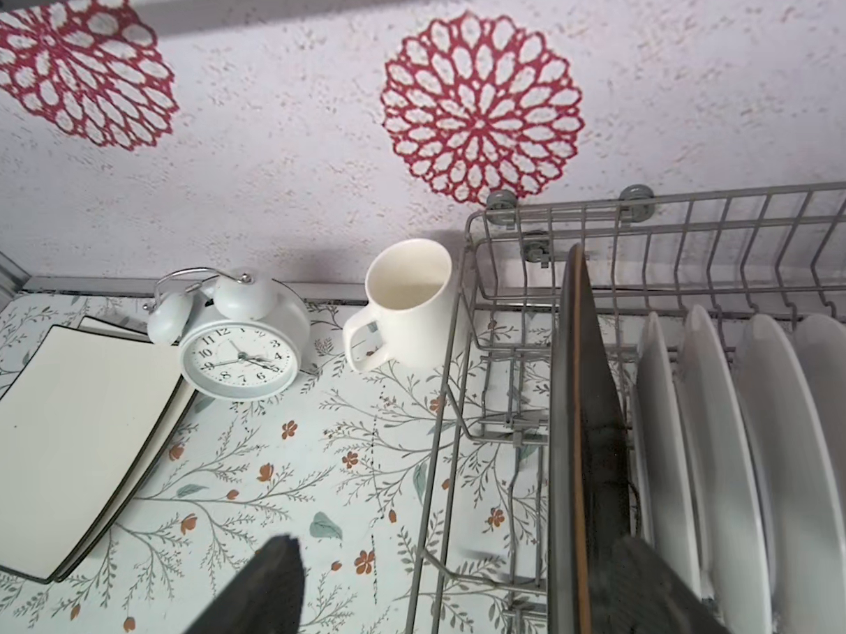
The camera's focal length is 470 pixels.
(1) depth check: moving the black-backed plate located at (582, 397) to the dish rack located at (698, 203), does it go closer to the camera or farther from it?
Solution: farther
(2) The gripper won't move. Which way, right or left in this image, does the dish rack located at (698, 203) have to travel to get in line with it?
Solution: left
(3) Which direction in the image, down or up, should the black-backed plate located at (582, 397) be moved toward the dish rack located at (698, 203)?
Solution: up
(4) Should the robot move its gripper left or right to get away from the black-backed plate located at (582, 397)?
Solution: left
